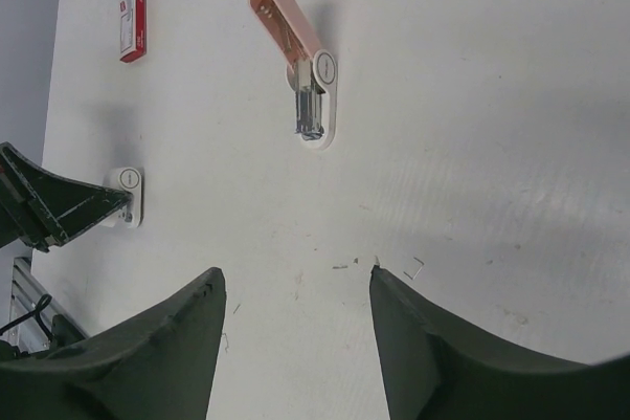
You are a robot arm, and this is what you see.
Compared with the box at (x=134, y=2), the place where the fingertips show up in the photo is lower.
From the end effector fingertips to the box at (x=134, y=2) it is 43.1 cm.
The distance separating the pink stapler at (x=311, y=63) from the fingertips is 17.6 cm.
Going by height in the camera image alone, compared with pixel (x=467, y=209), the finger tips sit lower.
